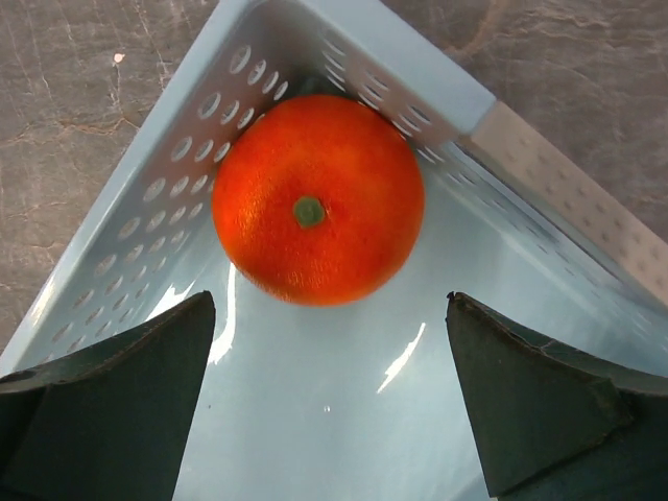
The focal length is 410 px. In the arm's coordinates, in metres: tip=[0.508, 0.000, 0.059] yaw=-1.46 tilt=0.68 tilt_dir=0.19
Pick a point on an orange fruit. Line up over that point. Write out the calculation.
Orange fruit: at (318, 195)
Going straight down, the gripper lands at: (328, 297)
Offset right in the image: about -0.003 m
Offset up in the image: about 0.039 m
Image right, in the arm's axes = (cos(yaw), sin(yaw)) = (cos(-1.46), sin(-1.46)) = (0.111, -0.994)
Image up, in the arm's axes = (-sin(yaw), cos(yaw)) = (0.994, 0.111)
Move = offset right * image right + offset up * image up = -0.003 * (0.111, -0.994) + 0.039 * (0.994, 0.111) = (0.038, 0.007) m
New position = tip + move = (0.508, 0.000) + (0.038, 0.007) = (0.546, 0.007) m
Length of the move = sqrt(0.038^2 + 0.007^2) = 0.039 m
Lined up already (within 0.02 m)? 0.039 >= 0.02, so no
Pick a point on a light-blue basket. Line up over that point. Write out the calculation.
Light-blue basket: at (328, 404)
Going straight down, the gripper lands at: (328, 297)
Offset right in the image: about -0.004 m
Offset up in the image: about -0.072 m
Image right, in the arm's axes = (cos(yaw), sin(yaw)) = (cos(-1.46), sin(-1.46)) = (0.111, -0.994)
Image up, in the arm's axes = (-sin(yaw), cos(yaw)) = (0.994, 0.111)
Move = offset right * image right + offset up * image up = -0.004 * (0.111, -0.994) + (-0.072) * (0.994, 0.111) = (-0.072, -0.004) m
New position = tip + move = (0.508, 0.000) + (-0.072, -0.004) = (0.436, -0.004) m
Length of the move = sqrt((-0.072)^2 + (-0.004)^2) = 0.072 m
Lined up already (within 0.02 m)? 0.072 >= 0.02, so no
